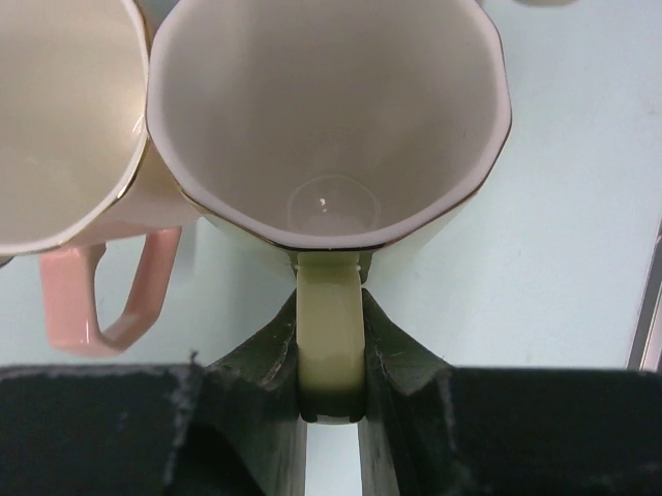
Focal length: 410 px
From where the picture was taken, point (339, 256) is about 9.0 cm away.
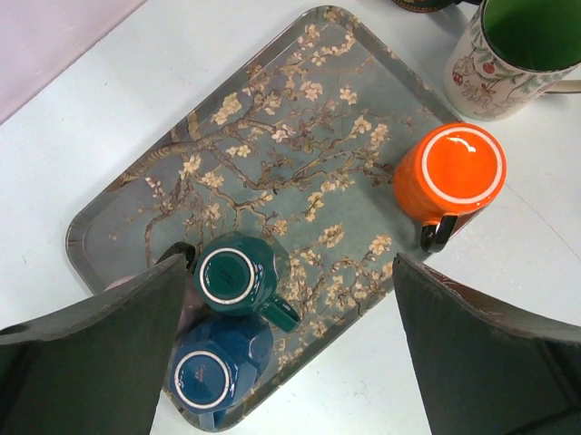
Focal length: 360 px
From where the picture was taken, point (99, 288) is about 42.6 cm away.
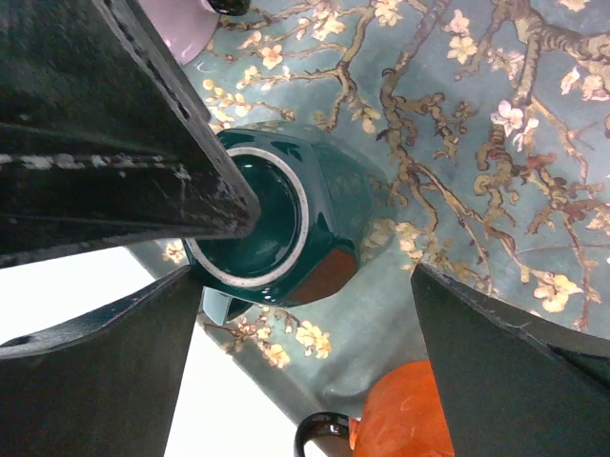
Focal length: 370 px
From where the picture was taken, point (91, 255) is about 29.4 cm away.
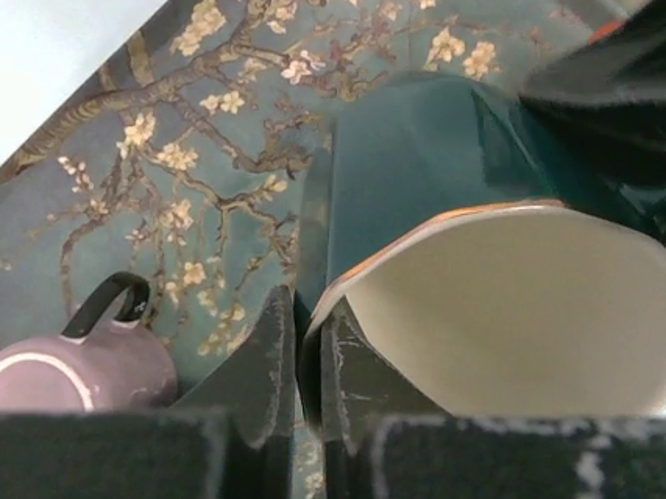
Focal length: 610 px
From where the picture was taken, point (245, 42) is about 39.7 cm away.
